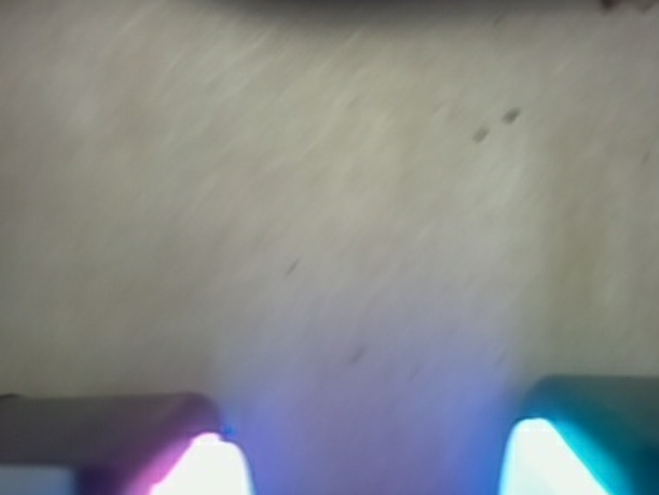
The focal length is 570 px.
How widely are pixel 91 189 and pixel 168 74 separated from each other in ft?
0.051

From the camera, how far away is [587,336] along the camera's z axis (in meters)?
0.066

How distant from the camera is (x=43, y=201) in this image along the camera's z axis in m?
0.063

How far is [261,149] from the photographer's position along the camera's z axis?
6.4 cm

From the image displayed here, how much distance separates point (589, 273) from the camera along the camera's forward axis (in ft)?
0.216

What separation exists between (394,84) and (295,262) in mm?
24

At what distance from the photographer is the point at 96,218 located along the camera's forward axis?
6.3cm

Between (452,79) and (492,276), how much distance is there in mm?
24

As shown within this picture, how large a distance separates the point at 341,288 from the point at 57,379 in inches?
1.30

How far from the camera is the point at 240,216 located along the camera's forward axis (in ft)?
0.211

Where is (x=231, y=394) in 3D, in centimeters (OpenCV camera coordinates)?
(-1.1, 1.7, 6.4)

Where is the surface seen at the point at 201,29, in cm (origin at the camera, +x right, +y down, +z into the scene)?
(-1.5, -2.5, 6.4)

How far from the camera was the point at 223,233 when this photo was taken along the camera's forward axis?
2.52 inches

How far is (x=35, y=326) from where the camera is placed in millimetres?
63

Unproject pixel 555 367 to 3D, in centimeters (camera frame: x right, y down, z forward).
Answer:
(2.7, 1.4, 6.5)

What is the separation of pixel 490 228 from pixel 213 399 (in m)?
0.037

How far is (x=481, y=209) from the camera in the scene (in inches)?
2.58
